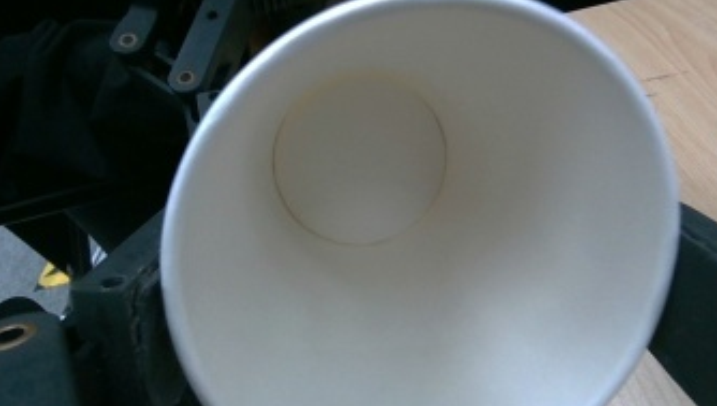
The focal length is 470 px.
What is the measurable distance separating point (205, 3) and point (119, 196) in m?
0.298

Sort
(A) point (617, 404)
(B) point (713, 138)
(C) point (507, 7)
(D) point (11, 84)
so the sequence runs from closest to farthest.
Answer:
(C) point (507, 7) → (A) point (617, 404) → (B) point (713, 138) → (D) point (11, 84)

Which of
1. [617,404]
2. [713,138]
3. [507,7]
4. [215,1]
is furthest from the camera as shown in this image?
[713,138]

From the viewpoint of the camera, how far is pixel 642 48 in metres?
0.365

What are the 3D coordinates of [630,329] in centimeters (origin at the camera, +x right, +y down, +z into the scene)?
(4.2, 2.0, 7.1)

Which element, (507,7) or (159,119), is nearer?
(507,7)

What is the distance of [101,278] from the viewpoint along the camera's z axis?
62 mm

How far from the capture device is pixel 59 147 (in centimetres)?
33.2

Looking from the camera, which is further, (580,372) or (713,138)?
(713,138)

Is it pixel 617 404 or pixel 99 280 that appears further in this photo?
pixel 617 404

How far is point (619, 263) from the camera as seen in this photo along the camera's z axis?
7.3 centimetres

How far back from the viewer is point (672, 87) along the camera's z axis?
1.045ft

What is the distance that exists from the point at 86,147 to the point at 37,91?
4.5 centimetres

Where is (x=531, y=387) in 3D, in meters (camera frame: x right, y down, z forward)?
(0.029, 0.031, 0.077)

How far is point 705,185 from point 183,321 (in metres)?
0.286

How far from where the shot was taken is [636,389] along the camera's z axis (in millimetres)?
185

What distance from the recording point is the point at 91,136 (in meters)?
0.319

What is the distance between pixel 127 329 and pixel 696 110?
1.161 feet

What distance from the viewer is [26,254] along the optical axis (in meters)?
1.455

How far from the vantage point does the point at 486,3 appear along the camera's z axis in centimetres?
5.8

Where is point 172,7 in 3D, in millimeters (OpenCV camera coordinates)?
(-57, -61, 144)
